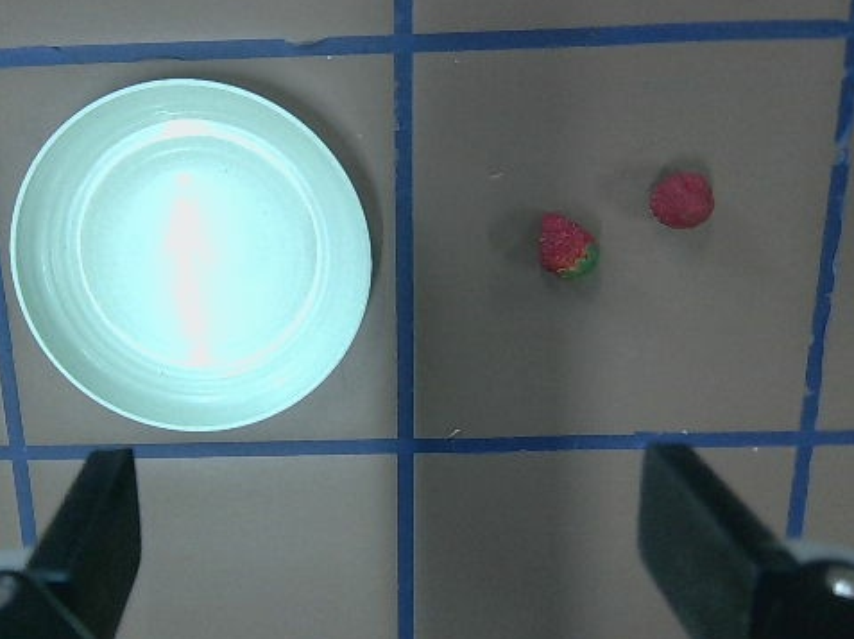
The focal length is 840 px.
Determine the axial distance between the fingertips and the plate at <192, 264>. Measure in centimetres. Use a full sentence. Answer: Counting only the direction the gripper points, the plate at <192, 264> is ahead of the jaw tips by 31.4 centimetres.
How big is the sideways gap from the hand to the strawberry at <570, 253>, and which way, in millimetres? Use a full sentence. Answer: Centering the tool tip on the strawberry at <570, 253> calls for a sideways translation of 111 millimetres to the right.
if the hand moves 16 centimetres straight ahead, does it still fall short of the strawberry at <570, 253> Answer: yes
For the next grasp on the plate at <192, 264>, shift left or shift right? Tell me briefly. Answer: The plate at <192, 264> lies to the gripper's left.
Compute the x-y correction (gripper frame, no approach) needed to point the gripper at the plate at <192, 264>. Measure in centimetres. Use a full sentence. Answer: The gripper should go 9.5 centimetres to the left and 2.8 centimetres down.
